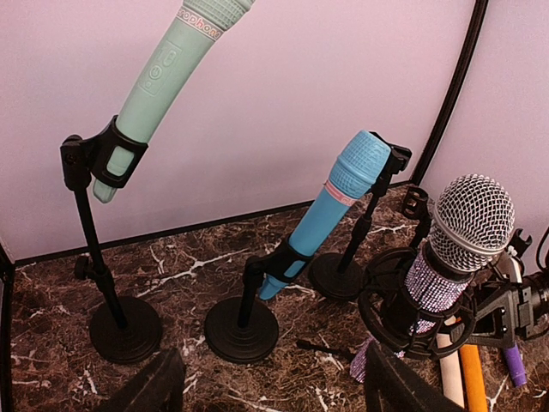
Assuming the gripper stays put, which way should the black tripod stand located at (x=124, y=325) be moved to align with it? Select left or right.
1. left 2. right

2

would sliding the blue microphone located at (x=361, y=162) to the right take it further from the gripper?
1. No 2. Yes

2

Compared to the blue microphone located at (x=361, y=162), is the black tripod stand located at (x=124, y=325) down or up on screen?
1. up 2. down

2

